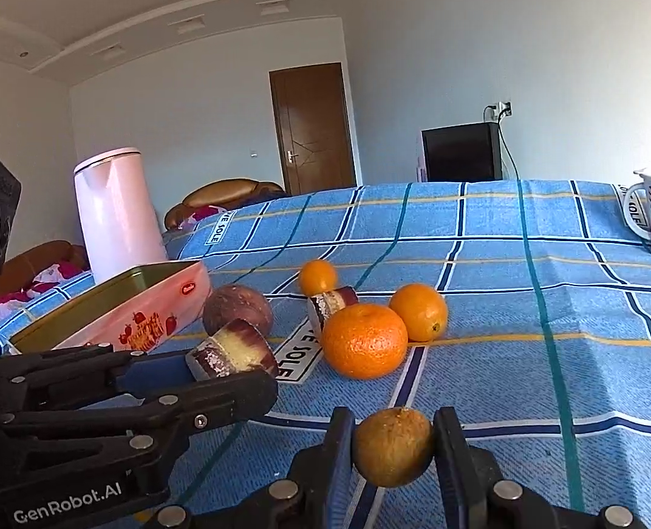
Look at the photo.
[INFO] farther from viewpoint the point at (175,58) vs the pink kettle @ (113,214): the point at (175,58)
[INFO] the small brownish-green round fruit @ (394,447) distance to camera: 9.5 cm
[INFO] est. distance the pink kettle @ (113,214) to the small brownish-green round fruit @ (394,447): 55.2 cm
